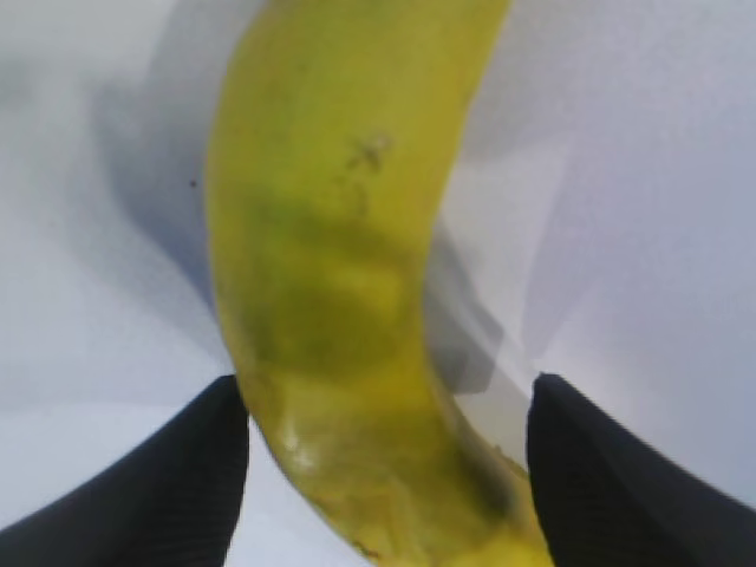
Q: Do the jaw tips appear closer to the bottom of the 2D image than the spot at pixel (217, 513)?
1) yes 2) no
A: 2
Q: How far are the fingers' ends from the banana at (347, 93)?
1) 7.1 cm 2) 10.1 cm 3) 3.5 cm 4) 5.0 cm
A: 1
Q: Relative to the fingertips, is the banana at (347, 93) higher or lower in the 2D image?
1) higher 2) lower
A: 1
